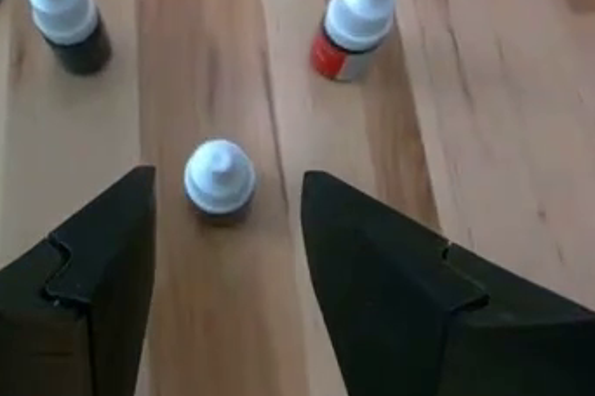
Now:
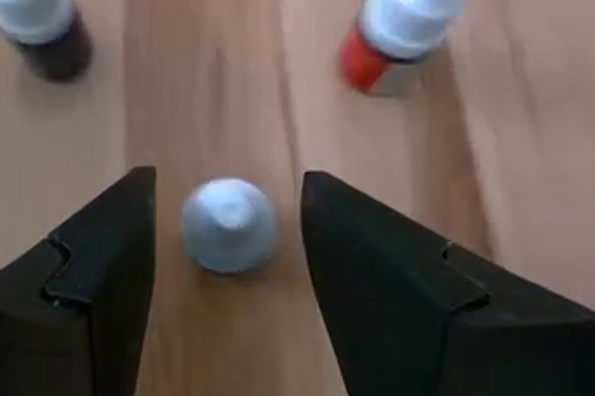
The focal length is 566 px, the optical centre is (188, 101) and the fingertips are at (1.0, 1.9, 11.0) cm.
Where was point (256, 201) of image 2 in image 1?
[240, 159]
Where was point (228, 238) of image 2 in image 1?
[220, 188]
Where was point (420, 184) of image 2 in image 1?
[376, 154]
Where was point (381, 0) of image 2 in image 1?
[335, 6]
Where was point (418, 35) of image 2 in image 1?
[364, 32]
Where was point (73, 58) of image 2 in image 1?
[97, 55]
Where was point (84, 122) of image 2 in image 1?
[106, 107]
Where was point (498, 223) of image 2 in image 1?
[440, 184]
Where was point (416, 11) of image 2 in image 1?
[360, 14]
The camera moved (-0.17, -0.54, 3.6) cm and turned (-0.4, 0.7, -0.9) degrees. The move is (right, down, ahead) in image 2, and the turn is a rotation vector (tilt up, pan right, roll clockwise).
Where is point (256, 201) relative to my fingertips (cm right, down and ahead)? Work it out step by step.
In image 1: (240, 159)
Lens distortion: small
Corrected for the turn = (240, 159) rotated by (0.4, -0.7, 0.9) degrees = (232, 156)
Disparity in y = 156 − 201 = -45 px
Pixels from centre = 156 − 101 = 55 px
Depth = (focal length × move down − pixels from centre × move ahead) / disparity = (566 × (-0.54) − 55 × 3.6) / (-45) = (-305.64 − 198) / (-45) = -503.64 / (-45) = 11.2 cm
Right of the camera = (x − centre x) × depth / focal length = (256 − 188) × 11.2 / 566 = 1.3 cm
Down from the camera = (y − centre y) × depth / focal length = (201 − 101) × 11.2 / 566 = 2.0 cm
From the fingertips = (right, down, depth) − fingertips = (1.3, 2.0, 11.2) − (1.0, 1.9, 11.0) = (0.3, 0.1, 0.2) cm
If I closed now, would that point be between the fingertips? yes
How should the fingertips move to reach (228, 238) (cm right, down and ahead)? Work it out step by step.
In image 1: (220, 188)
Lens distortion: small
Corrected for the turn = (220, 188) rotated by (0.4, -0.7, 0.9) degrees = (212, 184)
Disparity in y = 184 − 238 = -54 px
Pixels from centre = 184 − 101 = 83 px
Depth = (focal length × move down − pixels from centre × move ahead) / disparity = (566 × (-0.54) − 83 × 3.6) / (-54) = (-305.64 − 298.8) / (-54) = -604.44 / (-54) = 11.2 cm
Right of the camera = (x − centre x) × depth / focal length = (228 − 188) × 11.2 / 566 = 0.8 cm
Down from the camera = (y − centre y) × depth / focal length = (238 − 101) × 11.2 / 566 = 2.7 cm
From the fingertips = (right, down, depth) − fingertips = (0.8, 2.7, 11.2) − (1.0, 1.9, 11.0) = (-0.2, 0.8, 0.2) cm
If I closed now, would that point be between the fingertips? yes
